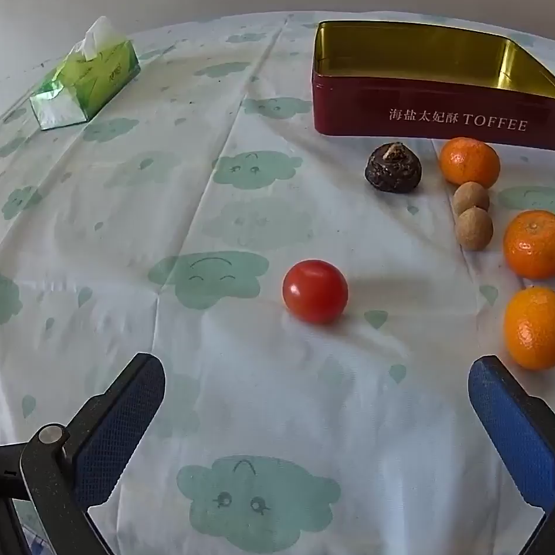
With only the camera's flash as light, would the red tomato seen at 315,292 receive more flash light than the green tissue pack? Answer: yes
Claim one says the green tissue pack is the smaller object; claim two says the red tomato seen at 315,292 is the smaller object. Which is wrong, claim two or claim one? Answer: claim one
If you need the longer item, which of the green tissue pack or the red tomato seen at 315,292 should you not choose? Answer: the red tomato
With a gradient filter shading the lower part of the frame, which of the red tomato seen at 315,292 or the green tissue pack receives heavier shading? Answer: the red tomato
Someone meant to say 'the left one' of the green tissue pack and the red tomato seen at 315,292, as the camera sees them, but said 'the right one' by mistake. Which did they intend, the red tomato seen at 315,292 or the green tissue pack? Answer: the green tissue pack
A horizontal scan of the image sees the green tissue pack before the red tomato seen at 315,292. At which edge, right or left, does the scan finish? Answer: right
